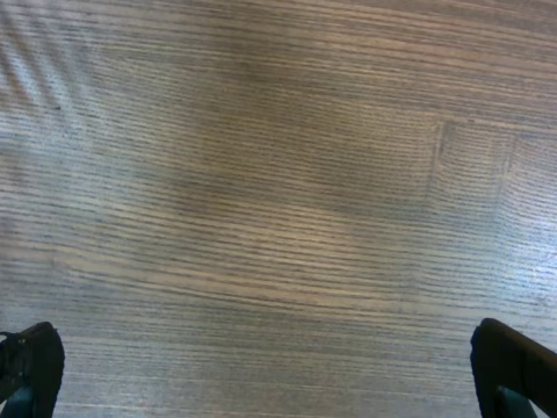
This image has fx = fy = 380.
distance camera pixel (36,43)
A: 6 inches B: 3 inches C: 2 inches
A
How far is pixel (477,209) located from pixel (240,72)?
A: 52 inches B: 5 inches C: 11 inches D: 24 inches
B
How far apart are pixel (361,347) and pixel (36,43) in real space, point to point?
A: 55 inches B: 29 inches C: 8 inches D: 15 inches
C
